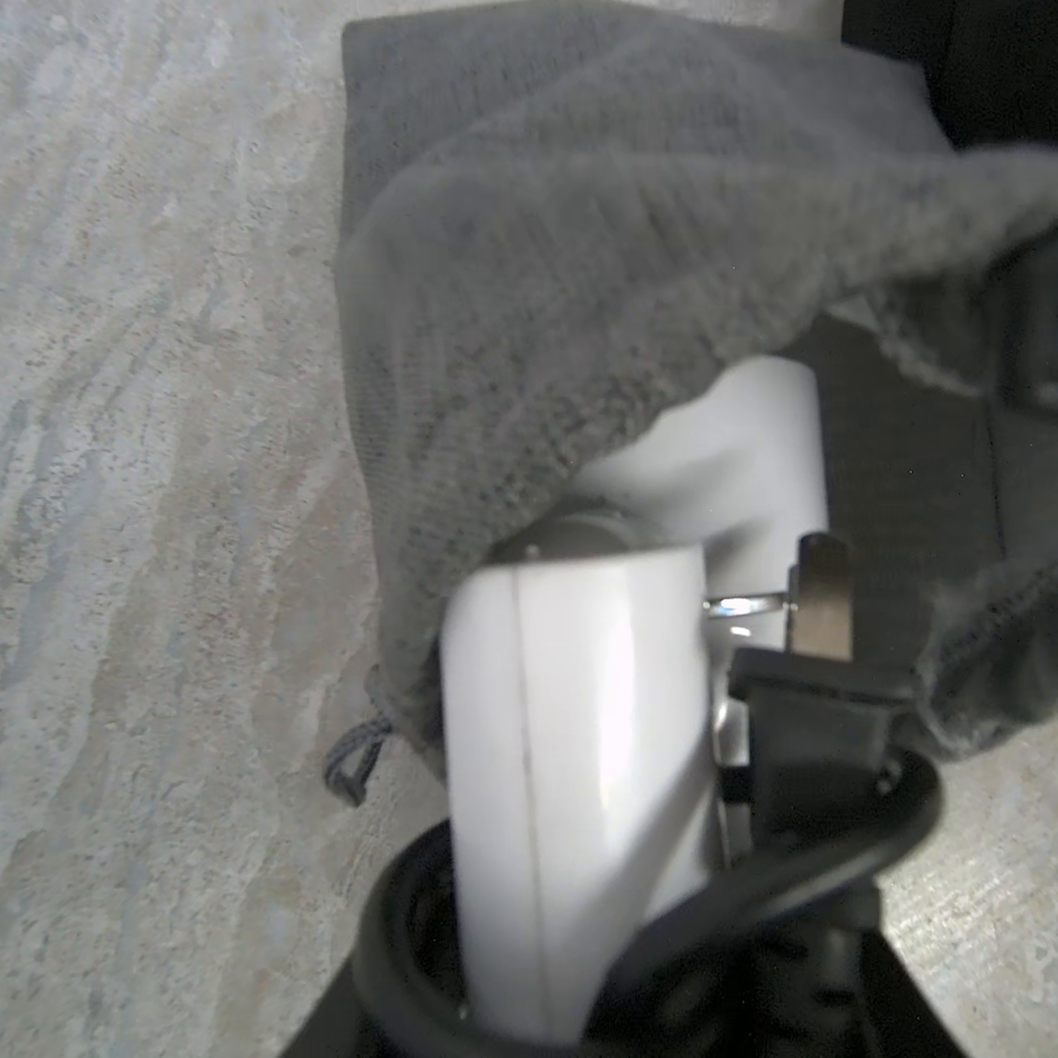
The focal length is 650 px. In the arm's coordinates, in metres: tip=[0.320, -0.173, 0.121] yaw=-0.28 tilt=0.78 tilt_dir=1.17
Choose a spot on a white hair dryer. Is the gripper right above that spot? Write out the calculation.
White hair dryer: at (579, 732)
Where the gripper would land: (619, 857)
Gap right in the picture ≈ -0.008 m
Gap up in the picture ≈ 0.017 m
Picture right, in the arm's axes = (cos(yaw), sin(yaw)) = (cos(-0.28), sin(-0.28)) = (0.961, -0.276)
Picture up, in the arm's axes = (-sin(yaw), cos(yaw)) = (0.276, 0.961)
Move = gap right * picture right + gap up * picture up = -0.008 * (0.961, -0.276) + 0.017 * (0.276, 0.961) = (-0.003, 0.019) m
New position = tip + move = (0.320, -0.173) + (-0.003, 0.019) = (0.317, -0.154) m
Distance to move = sqrt((-0.003)^2 + 0.019^2) = 0.019 m
Lined up (within 0.02 m)? 0.019 < 0.02, so yes
